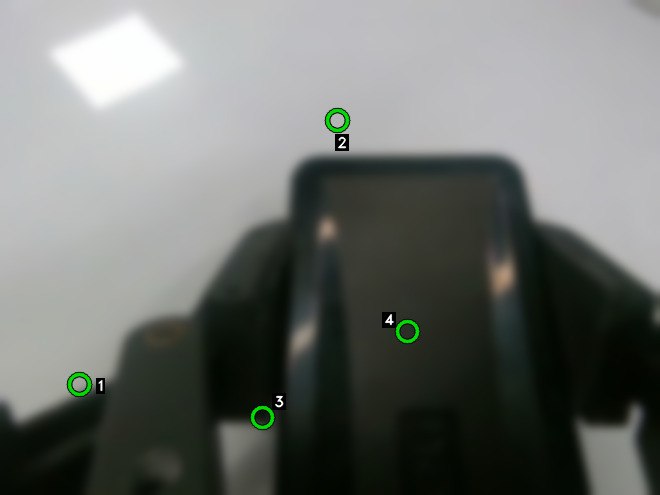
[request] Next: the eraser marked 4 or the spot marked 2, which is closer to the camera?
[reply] the eraser marked 4
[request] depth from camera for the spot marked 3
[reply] 7.4 cm
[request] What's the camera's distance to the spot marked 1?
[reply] 10.8 cm
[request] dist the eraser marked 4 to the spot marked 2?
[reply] 9.0 cm
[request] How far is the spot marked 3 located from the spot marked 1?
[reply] 5.9 cm
